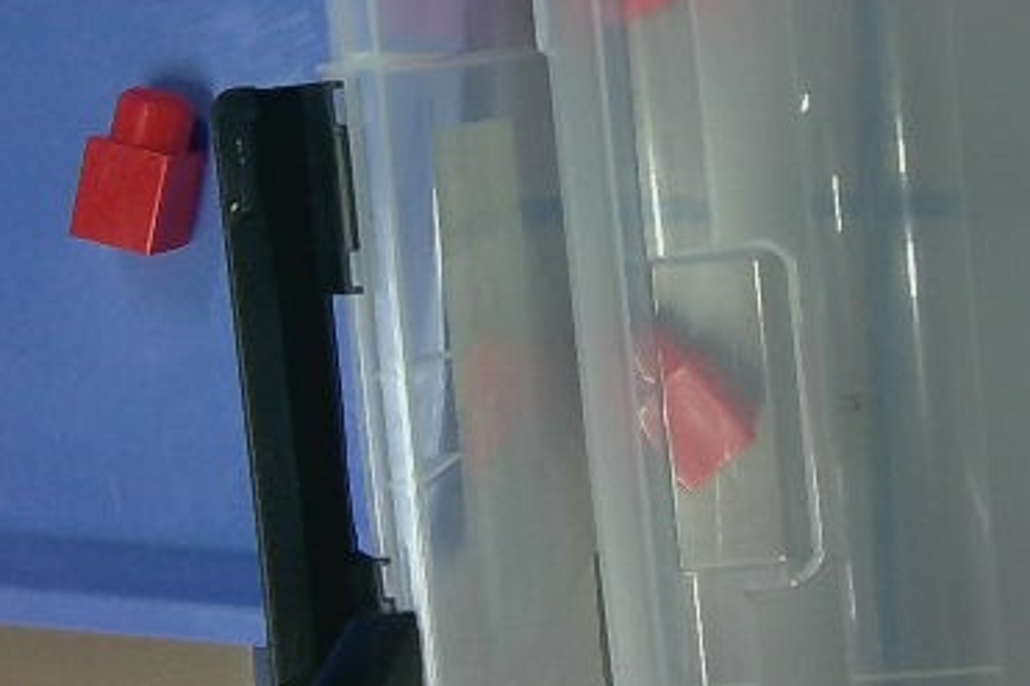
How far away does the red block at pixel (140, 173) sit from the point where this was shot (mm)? 455
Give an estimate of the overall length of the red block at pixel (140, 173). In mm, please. 56
